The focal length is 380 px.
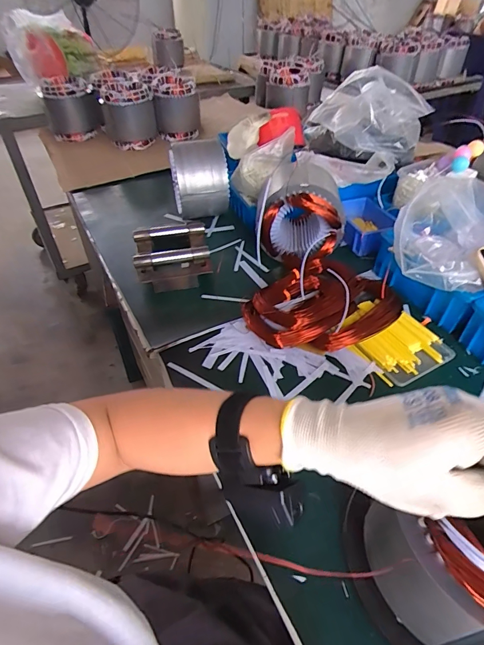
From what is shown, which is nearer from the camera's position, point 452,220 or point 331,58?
point 452,220

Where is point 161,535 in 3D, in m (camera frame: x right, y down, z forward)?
(-0.241, 0.639, 1.130)

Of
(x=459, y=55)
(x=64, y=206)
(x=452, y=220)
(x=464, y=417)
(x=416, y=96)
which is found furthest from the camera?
(x=64, y=206)

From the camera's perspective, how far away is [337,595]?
35.5 cm

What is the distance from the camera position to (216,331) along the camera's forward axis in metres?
0.599

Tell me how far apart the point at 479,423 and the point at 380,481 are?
0.209ft

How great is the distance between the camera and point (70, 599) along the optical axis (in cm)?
27.7

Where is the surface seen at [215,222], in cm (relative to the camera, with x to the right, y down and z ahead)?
(-6.0, -23.1, 86.5)

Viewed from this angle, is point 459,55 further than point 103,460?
Yes

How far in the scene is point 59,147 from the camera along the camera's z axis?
1.241 meters

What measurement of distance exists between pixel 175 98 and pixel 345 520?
125.0 cm

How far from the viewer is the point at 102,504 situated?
117.3cm

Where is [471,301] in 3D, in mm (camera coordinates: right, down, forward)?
(330, -31, 542)

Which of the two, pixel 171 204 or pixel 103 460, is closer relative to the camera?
pixel 103 460

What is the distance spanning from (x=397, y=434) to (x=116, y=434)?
235 millimetres

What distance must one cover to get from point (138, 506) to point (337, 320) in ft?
3.124

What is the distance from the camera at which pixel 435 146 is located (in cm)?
125.9

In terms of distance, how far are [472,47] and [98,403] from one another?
2.209 meters

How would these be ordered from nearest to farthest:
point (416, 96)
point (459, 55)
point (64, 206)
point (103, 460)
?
point (103, 460)
point (416, 96)
point (459, 55)
point (64, 206)

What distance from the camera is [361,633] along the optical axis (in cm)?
33.7

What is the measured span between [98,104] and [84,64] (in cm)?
55.5

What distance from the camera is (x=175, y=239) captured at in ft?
2.413

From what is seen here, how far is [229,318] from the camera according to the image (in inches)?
24.20
